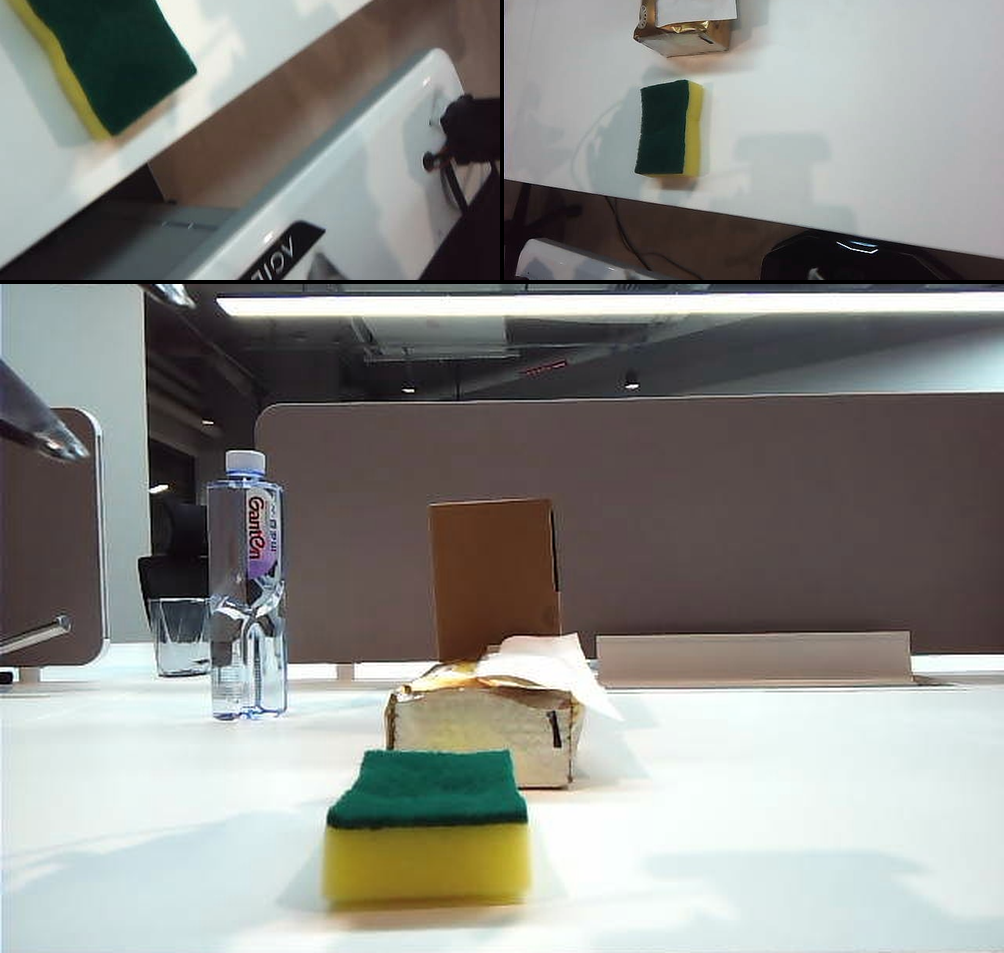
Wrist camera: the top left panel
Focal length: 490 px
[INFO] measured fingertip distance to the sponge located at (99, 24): 7.4 in
